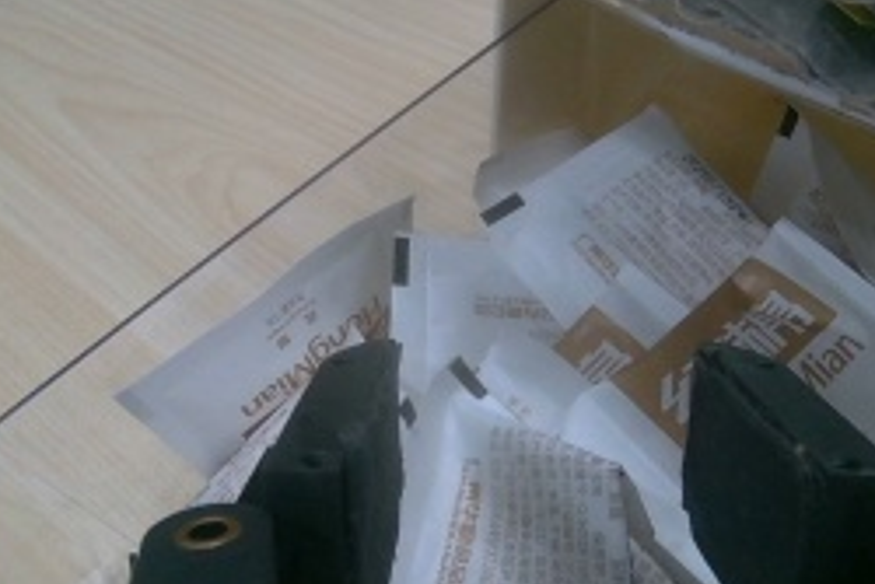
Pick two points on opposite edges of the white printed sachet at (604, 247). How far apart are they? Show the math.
Actual size ≈ 4.5 cm
Endpoints: (535, 292), (715, 177)
Size in pixels = √((715 - 535)² + (292 - 177)²) = 214 px
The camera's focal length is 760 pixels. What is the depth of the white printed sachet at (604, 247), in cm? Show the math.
Depth = focal length × actual size / size in pixels = 760 × 4.5 / 214 = 16.0 cm
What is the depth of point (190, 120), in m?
0.28
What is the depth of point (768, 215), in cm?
16.0
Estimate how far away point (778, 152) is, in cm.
15.7
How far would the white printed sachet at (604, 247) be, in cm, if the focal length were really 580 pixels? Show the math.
Depth = focal length × actual size / size in pixels = 580 × 4.5 / 214 = 12.2 cm
